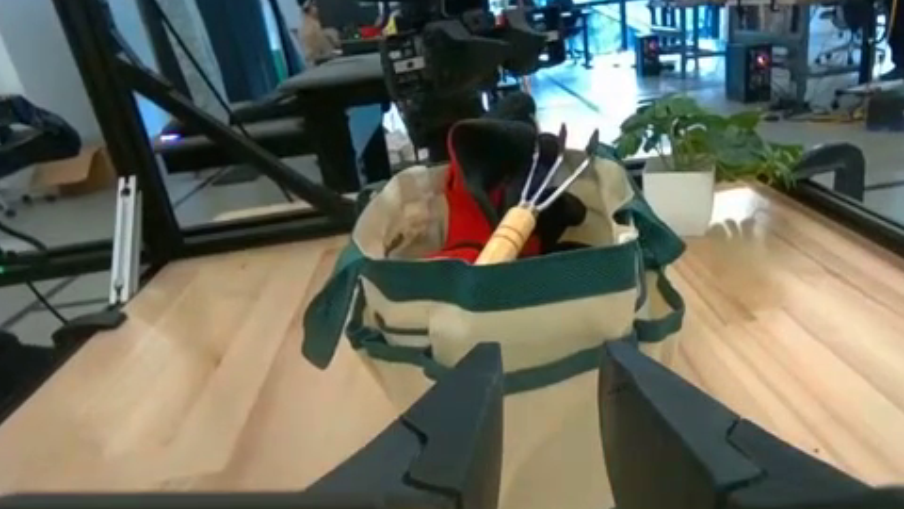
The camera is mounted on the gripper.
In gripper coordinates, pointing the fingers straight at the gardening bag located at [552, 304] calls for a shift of 0.011m to the right and 0.044m down.
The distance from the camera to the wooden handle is 0.321m.
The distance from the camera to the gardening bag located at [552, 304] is 0.239m.
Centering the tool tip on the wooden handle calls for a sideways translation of 0.002m to the left.
